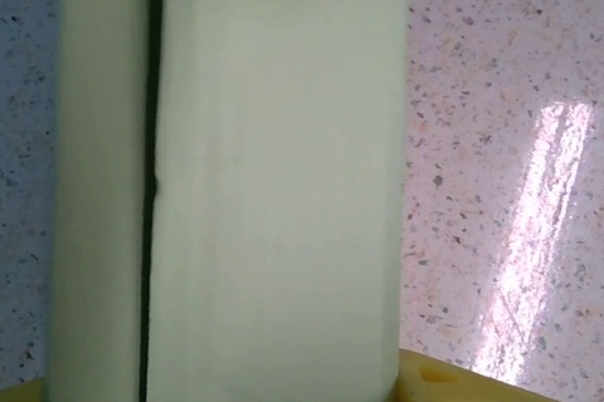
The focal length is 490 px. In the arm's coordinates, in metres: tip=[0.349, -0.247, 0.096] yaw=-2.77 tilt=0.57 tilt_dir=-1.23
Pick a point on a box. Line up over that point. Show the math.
Box: at (264, 171)
Where the gripper would land: (270, 374)
Offset right in the picture ~ -0.001 m
Offset up in the picture ~ 0.034 m
Picture right, in the arm's axes = (cos(yaw), sin(yaw)) = (cos(-2.77), sin(-2.77)) = (-0.932, -0.363)
Picture up, in the arm's axes = (-sin(yaw), cos(yaw)) = (0.363, -0.932)
Move = offset right * picture right + offset up * picture up = -0.001 * (-0.932, -0.363) + 0.034 * (0.363, -0.932) = (0.013, -0.031) m
Goal = tip + move = (0.349, -0.247) + (0.013, -0.031) = (0.362, -0.278) m
Distance to move = sqrt(0.013**2 + (-0.031)**2) = 0.034 m
Lined up before the move (within 0.02 m)? 0.034 >= 0.02, so no
